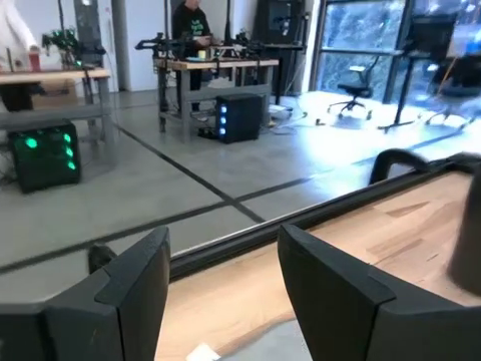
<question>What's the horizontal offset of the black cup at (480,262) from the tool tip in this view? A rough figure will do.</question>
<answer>0.29 meters to the right.</answer>
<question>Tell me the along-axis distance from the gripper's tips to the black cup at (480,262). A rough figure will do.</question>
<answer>Around 0.19 meters.</answer>
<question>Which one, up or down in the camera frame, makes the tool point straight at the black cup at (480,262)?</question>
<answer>Down.</answer>
